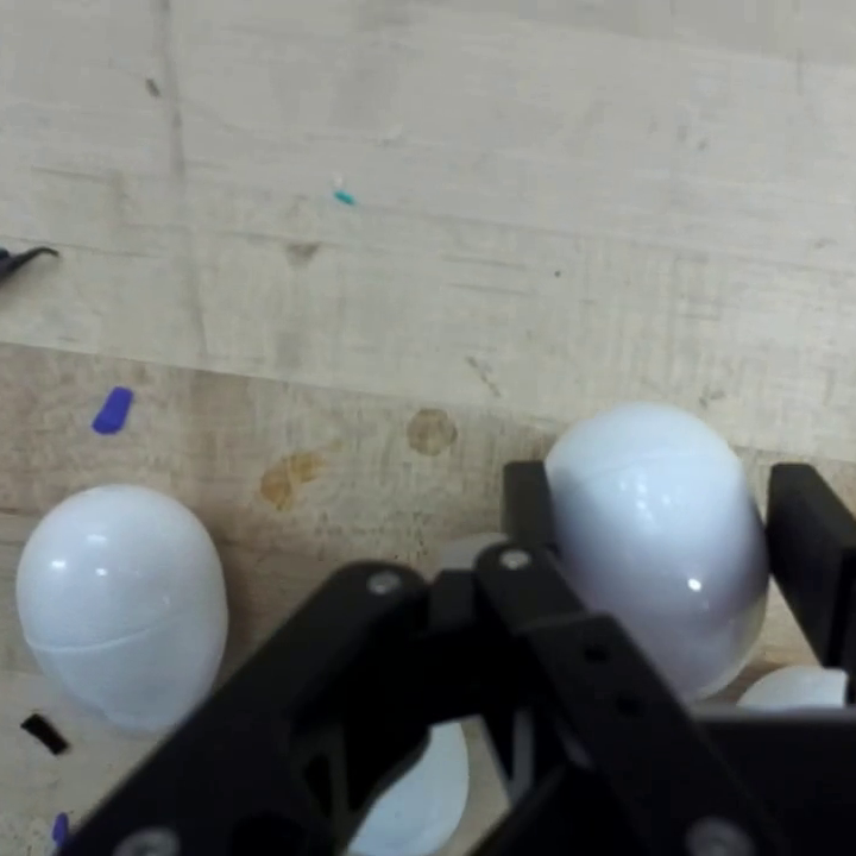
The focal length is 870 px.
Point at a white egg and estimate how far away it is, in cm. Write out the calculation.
Pixel: (121, 578)
Opposite edges: (122, 485), (122, 727)
Apparent size = 727 - 485 = 242 px
Real size: about 5.7 cm
Distance = focal length * real size / apparent size = 870 * 5.7 / 242 = 20.5 cm
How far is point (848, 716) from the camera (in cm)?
9.8
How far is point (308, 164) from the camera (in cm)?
21.0
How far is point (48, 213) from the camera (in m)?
0.216
